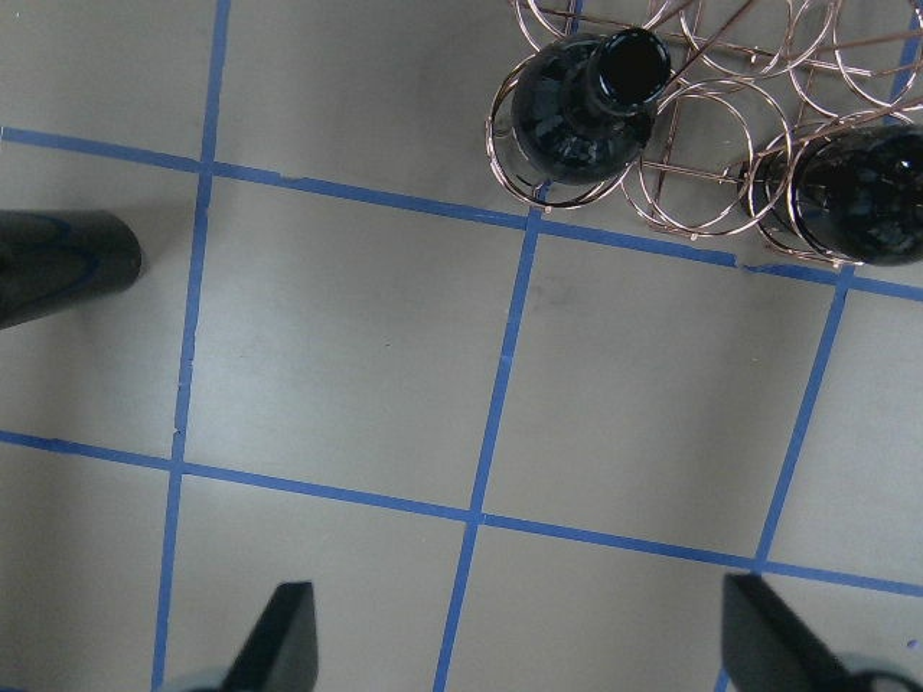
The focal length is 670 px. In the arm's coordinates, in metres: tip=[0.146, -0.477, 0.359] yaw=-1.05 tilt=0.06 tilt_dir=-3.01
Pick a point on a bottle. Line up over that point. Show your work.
Bottle: at (581, 121)
Where the gripper would land: (493, 351)
Gap right in the image ≈ 0.038 m
Gap up in the image ≈ 0.136 m
Image right, in the arm's axes = (cos(yaw), sin(yaw)) = (cos(-1.05), sin(-1.05)) = (0.498, -0.867)
Image up, in the arm's axes = (-sin(yaw), cos(yaw)) = (0.867, 0.498)
Move = gap right × image right + gap up × image up = 0.038 × (0.498, -0.867) + 0.136 × (0.867, 0.498) = (0.137, 0.035) m
Goal = tip + move = (0.146, -0.477) + (0.137, 0.035) = (0.283, -0.442) m
Length of the move = √(0.137² + 0.035²) = 0.141 m
Lined up already (within 0.02 m)? 0.141 ≥ 0.02, so no
